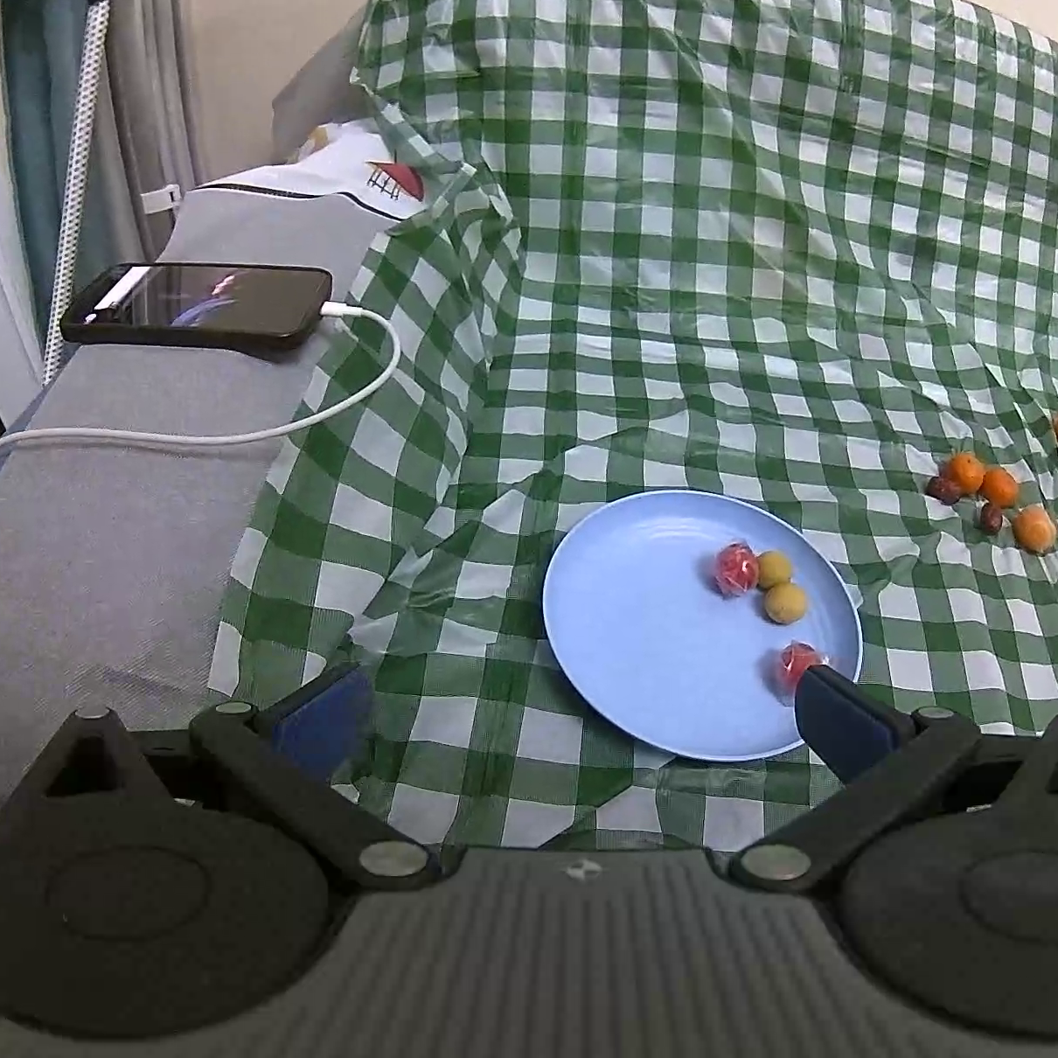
Which direction, right or left, would you tug the wrinkled checked cloth at 780,226 to get it nearer the middle of the image? -> left
For a narrow frame that holds only half the photo, left or right, which half should go in so the phone is excluded? -> right
Want the phone closer to the image centre? Push it from which side, right or left? -> left
